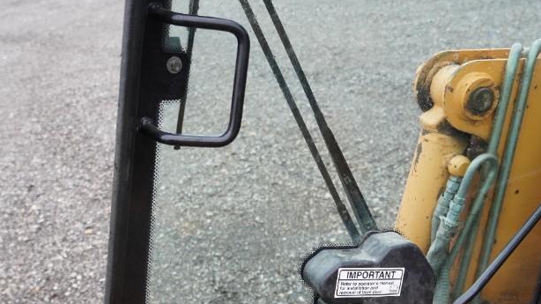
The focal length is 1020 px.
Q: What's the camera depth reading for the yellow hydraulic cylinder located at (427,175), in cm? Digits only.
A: 188
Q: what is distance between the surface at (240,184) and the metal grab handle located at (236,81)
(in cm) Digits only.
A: 32
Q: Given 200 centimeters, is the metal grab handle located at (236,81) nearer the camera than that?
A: yep
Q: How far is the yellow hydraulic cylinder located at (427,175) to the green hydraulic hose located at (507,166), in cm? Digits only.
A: 15
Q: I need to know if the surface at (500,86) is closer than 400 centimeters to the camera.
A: yep
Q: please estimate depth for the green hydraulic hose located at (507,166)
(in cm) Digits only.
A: 186
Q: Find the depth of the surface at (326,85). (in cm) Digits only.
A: 172
